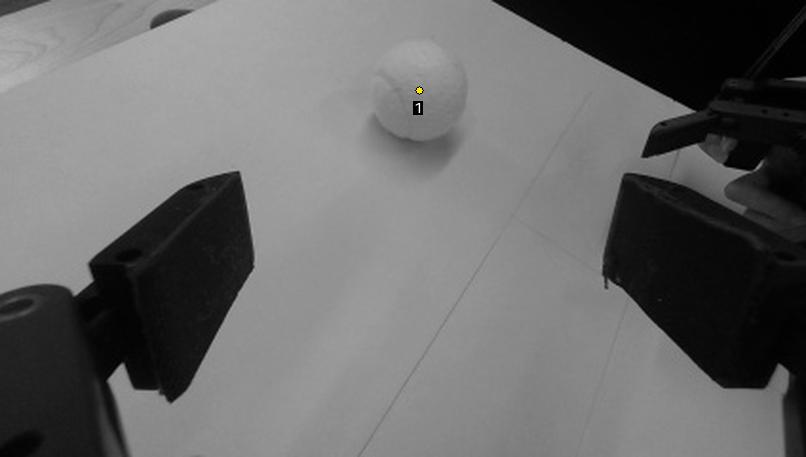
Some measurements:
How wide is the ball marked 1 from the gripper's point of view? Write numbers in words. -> Sixty-four millimetres
